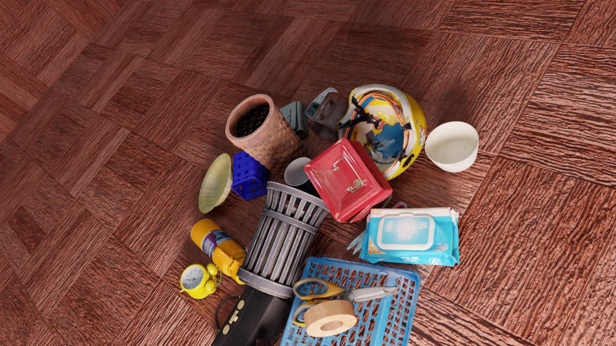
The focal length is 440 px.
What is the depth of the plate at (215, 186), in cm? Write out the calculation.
Opposite edges: (227, 153), (205, 213)
Physical span across the view ≈ 18.8 cm
Apparent span = √((227 - 205)² + (213 - 153)²) = 64 px
Distance = focal length · physical span / apparent span = 440 · 18.8 / 64 = 129.2 cm
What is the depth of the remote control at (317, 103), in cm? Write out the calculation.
Opposite edges: (306, 115), (334, 88)
Physical span across the view ≈ 11.5 cm
Apparent span = √((334 - 306)² + (115 - 88)²) = 39 px
Distance = focal length · physical span / apparent span = 440 · 11.5 / 39 = 129.7 cm
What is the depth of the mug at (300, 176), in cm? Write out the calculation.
Opposite edges: (306, 157), (306, 192)
Physical span across the view ≈ 9.1 cm
Apparent span = 192 - 157 = 35 px
Distance = focal length · physical span / apparent span = 440 · 9.1 / 35 = 114.4 cm
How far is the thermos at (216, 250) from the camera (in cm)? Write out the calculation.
Opposite edges: (190, 235), (244, 283)
Physical span across the view ≈ 18.7 cm
Apparent span = √((244 - 190)² + (283 - 235)²) = 72 px
Distance = focal length · physical span / apparent span = 440 · 18.7 / 72 = 114.3 cm
